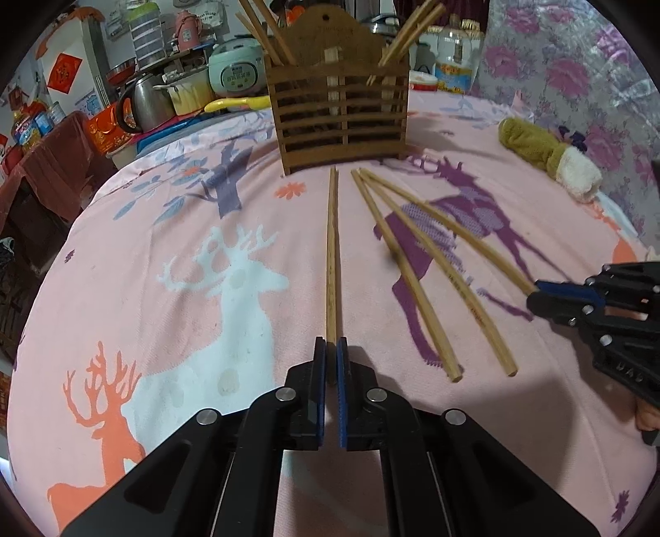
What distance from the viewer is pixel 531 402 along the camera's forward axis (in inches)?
3.87

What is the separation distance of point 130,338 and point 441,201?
0.906 ft

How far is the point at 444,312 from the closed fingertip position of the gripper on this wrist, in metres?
0.070

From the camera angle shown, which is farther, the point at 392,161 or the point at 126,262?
the point at 392,161

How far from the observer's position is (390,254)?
169 mm

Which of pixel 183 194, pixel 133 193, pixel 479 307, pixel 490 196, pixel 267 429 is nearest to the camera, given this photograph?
pixel 267 429

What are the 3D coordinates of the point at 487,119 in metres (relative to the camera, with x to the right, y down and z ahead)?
(0.348, -0.362, 0.400)

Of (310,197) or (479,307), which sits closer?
(479,307)

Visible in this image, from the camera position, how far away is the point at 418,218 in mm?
192

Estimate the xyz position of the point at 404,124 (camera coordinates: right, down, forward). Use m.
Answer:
(0.081, -0.174, 0.234)

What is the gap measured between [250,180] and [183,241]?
0.098 metres

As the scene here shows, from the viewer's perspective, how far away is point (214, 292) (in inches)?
6.16

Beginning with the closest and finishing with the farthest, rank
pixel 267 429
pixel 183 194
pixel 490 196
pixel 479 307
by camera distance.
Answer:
pixel 267 429 < pixel 479 307 < pixel 490 196 < pixel 183 194

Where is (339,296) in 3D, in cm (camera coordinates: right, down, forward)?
(0.5, 0.9, 15.1)

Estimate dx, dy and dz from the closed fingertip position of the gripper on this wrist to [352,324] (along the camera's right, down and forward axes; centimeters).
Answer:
(1.2, -1.1, 0.9)

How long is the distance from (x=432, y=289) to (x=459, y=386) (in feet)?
0.205

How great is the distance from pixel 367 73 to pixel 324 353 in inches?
9.85

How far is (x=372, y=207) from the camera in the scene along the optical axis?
0.200m

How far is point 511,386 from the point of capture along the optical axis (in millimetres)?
107

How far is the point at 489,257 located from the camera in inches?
6.44

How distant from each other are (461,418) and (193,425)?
0.275 ft

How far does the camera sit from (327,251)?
173 mm

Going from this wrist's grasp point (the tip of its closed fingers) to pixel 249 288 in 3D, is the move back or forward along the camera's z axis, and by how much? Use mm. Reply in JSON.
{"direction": "forward", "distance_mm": 26}

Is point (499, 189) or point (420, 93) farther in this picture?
point (420, 93)

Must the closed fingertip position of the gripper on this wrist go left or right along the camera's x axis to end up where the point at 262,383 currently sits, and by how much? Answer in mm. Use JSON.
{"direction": "left", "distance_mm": 35}

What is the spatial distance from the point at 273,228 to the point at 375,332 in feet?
0.371

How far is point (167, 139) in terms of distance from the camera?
505mm
